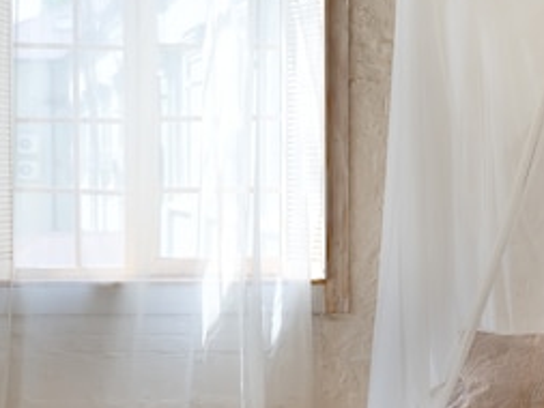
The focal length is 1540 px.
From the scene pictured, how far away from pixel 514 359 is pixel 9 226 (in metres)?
2.17

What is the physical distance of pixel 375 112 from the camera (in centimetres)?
629

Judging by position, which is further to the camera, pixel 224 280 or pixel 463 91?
pixel 224 280

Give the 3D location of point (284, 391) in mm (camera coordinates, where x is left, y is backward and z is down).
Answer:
(-52, -6115, 750)

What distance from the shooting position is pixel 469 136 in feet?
14.2

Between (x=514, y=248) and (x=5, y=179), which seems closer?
(x=514, y=248)

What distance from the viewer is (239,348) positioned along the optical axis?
6.03 metres

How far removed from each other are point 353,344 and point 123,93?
4.56ft

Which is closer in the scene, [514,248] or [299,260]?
[514,248]

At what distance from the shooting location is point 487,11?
4.30 m

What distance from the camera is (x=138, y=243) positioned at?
6.01m

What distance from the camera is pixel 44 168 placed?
593 cm

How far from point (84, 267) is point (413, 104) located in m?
2.08

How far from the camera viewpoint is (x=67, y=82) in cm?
595

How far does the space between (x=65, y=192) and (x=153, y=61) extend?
0.61 metres

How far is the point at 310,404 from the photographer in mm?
6148

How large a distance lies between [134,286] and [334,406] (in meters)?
0.97

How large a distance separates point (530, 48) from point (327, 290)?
218 cm

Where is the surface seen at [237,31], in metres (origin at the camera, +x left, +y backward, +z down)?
(0.13, -5.99, -0.67)

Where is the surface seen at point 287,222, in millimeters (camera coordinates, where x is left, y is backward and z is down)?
(-59, -6048, 72)

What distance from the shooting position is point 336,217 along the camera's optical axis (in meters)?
6.24
